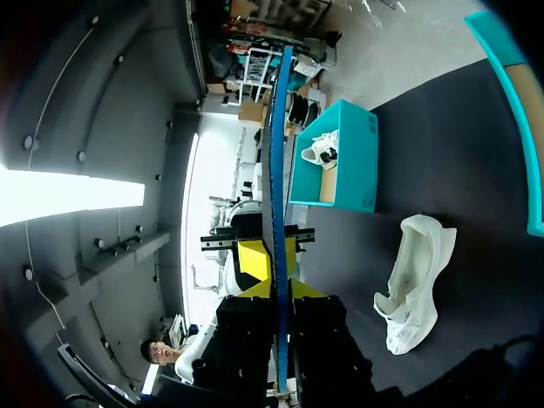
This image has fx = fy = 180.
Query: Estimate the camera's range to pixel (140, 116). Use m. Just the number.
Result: 2.69
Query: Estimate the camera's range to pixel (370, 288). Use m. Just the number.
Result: 0.41
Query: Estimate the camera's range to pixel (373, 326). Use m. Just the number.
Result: 0.35
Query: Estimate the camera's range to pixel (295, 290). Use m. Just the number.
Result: 0.09
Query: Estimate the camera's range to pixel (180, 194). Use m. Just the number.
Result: 4.41
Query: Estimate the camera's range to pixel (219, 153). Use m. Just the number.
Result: 4.49
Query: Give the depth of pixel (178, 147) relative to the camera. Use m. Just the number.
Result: 4.35
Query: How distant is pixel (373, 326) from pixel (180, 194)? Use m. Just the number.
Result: 4.90
